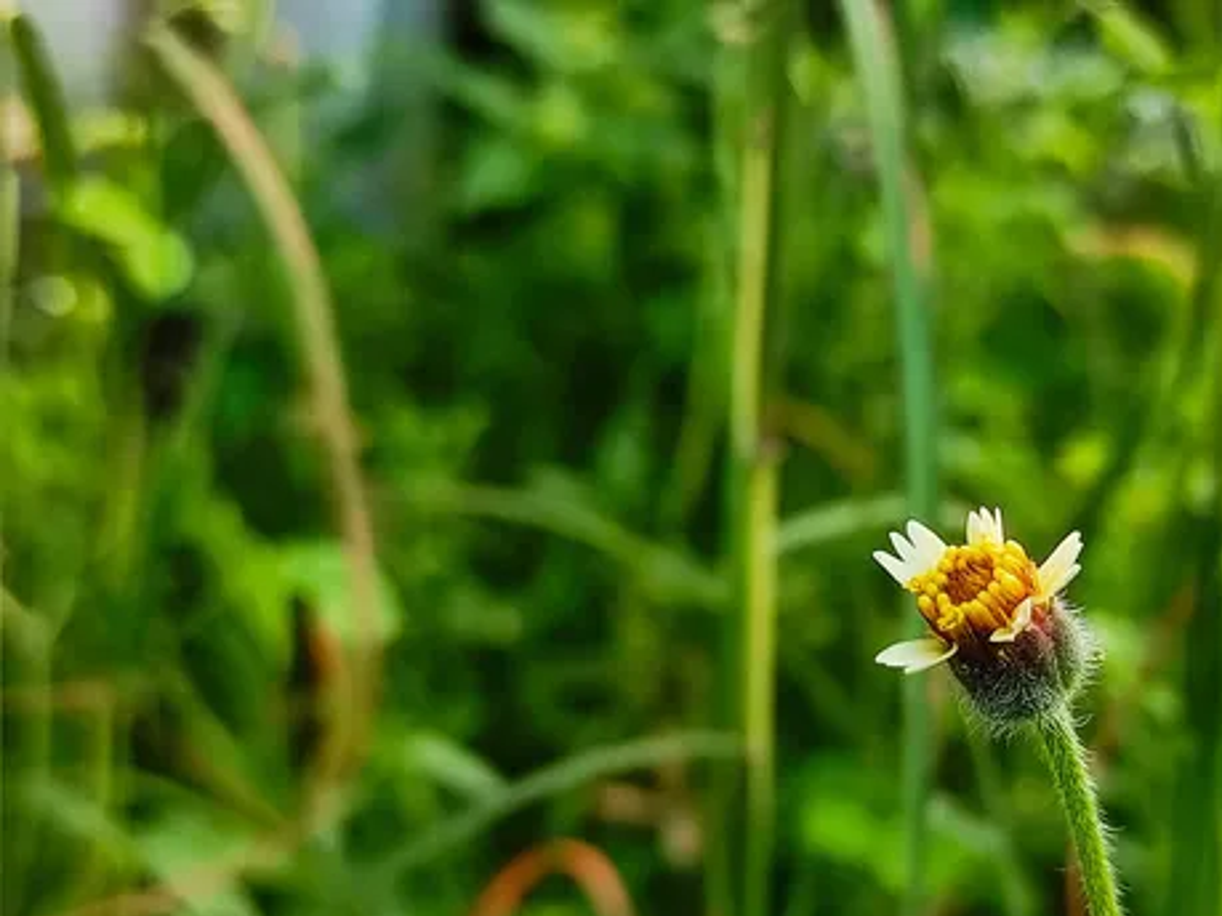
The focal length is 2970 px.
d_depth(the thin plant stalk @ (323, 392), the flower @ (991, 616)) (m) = 0.099
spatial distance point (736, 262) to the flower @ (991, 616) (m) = 0.132
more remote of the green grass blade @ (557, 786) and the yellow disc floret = green grass blade
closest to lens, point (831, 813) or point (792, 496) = point (831, 813)
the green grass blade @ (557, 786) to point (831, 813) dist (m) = 0.051
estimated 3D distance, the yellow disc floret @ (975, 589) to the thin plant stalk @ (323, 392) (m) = 0.112
